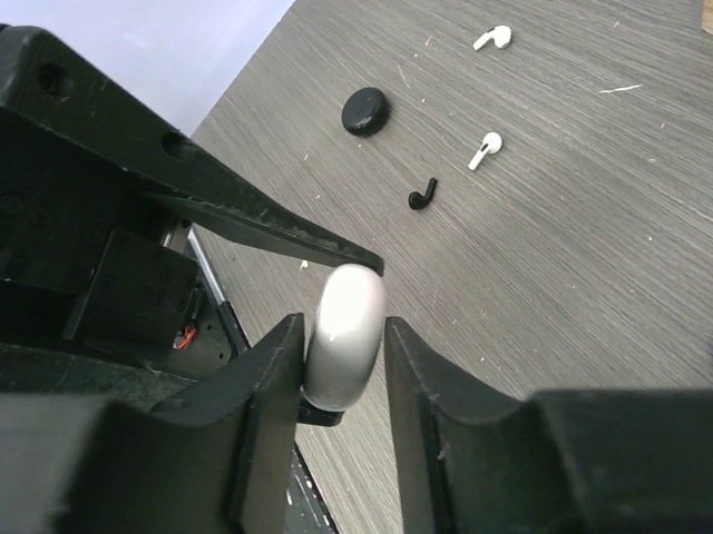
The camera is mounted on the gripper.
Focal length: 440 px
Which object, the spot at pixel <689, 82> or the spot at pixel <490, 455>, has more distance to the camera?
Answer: the spot at pixel <689, 82>
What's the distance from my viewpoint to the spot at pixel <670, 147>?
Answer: about 0.278 metres
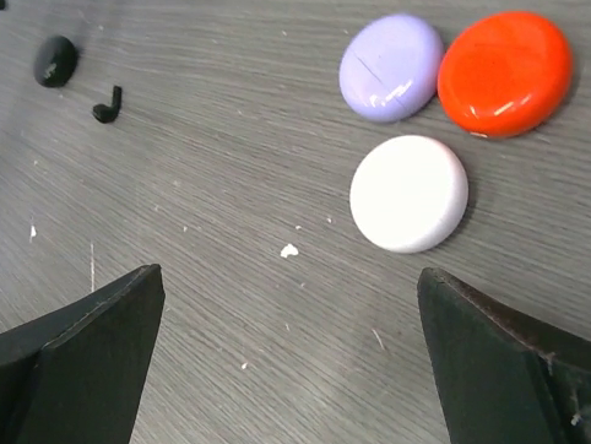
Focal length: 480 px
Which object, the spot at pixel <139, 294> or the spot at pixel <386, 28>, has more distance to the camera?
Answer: the spot at pixel <386, 28>
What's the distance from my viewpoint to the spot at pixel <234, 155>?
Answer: about 0.283 metres
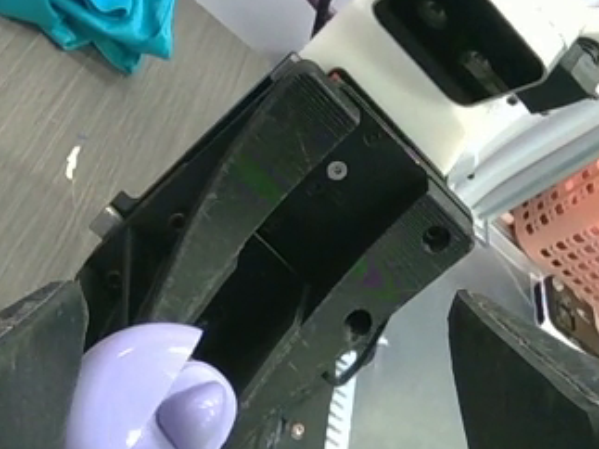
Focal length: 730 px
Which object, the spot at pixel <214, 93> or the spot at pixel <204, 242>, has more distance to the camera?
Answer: the spot at pixel <214, 93>
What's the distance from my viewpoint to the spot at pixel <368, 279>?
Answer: about 0.200 metres
